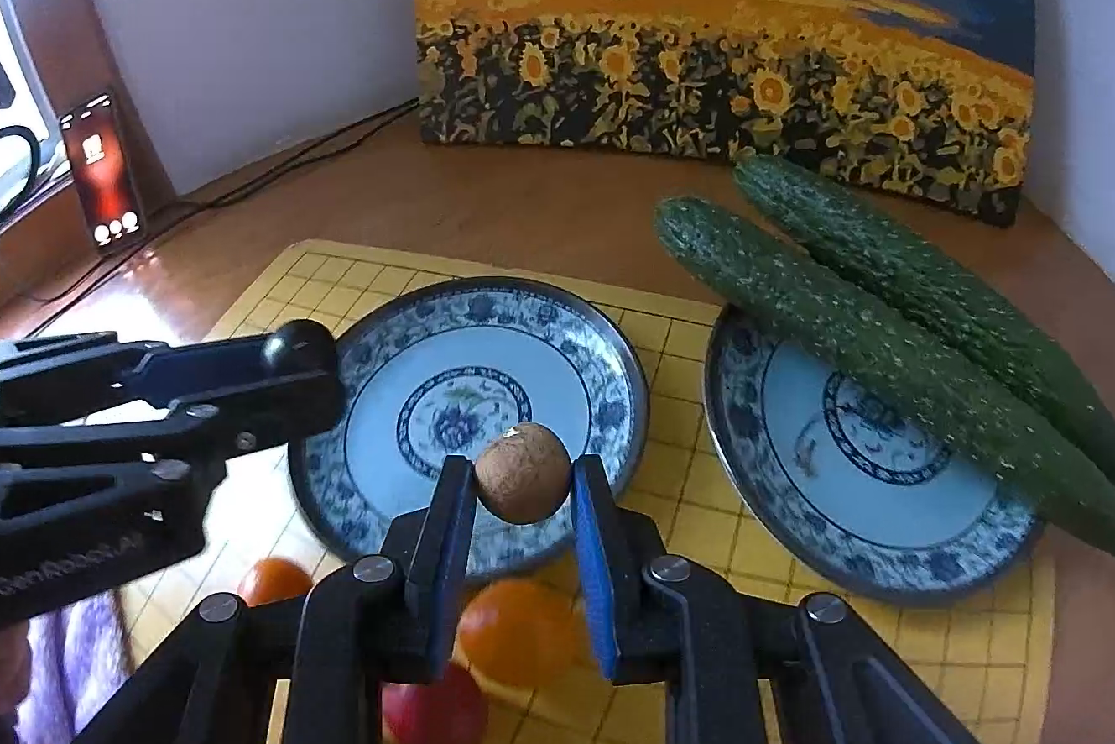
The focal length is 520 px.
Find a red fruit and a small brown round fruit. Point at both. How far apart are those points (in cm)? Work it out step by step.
Red fruit: pixel (437, 711), depth ≈ 11.4 cm
Small brown round fruit: pixel (523, 472), depth ≈ 10.9 cm
Offset across the image ≈ 7.8 cm
Depth offset = 11.4 − 10.9 = 0.5 cm
Distance = √(offset across the image² + depth offset²) = √(7.8² + 0.5²) = 7.8 cm
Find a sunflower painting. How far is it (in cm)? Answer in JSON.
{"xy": [718, 10], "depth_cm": 27.8}
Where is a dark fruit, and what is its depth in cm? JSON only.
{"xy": [299, 348], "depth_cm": 14.5}
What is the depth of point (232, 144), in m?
0.445
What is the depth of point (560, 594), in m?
0.159
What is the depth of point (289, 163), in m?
0.441
